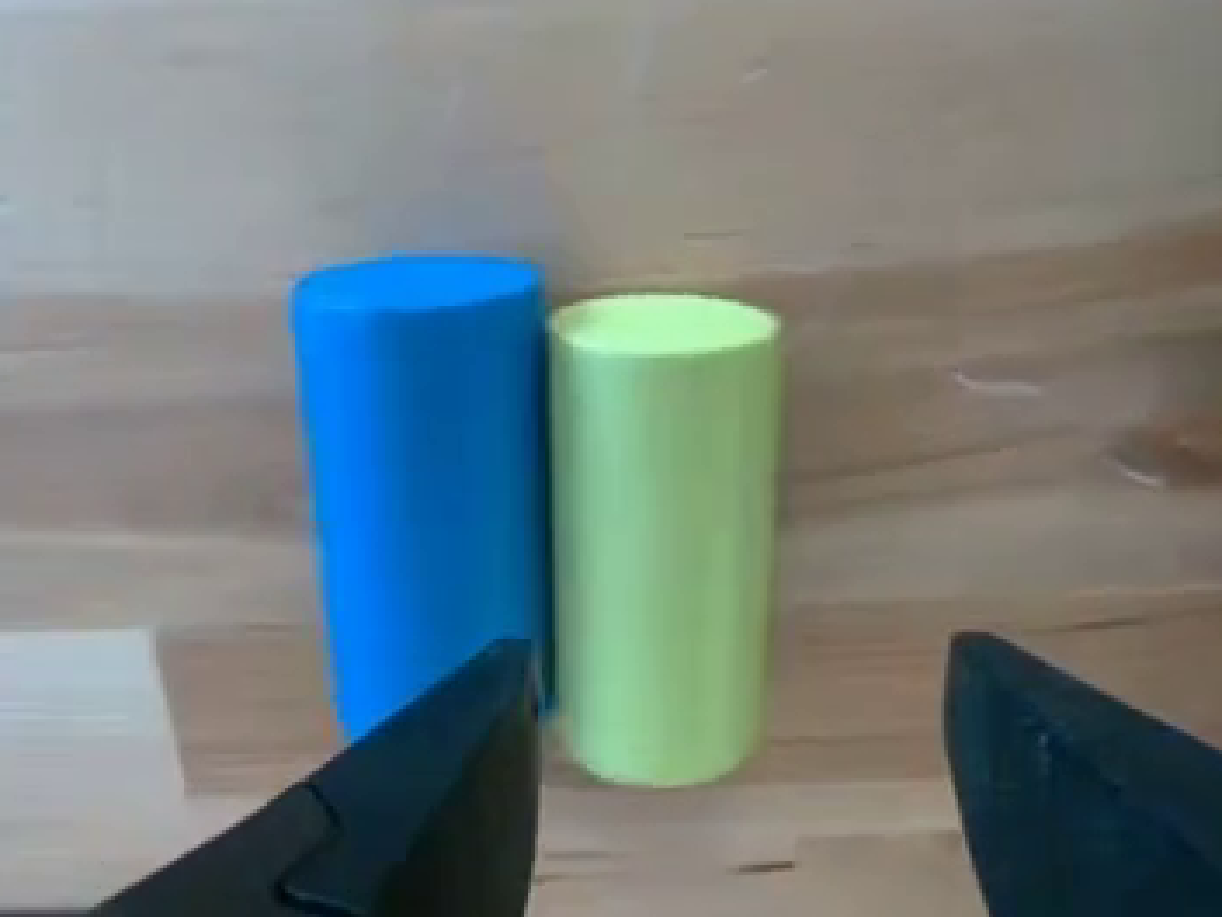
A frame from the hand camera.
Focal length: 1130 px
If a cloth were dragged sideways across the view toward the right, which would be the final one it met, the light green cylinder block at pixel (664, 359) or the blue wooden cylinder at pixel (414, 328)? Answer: the light green cylinder block
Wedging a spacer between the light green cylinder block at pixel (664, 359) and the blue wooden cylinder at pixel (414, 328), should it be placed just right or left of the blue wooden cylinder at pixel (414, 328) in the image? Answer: right
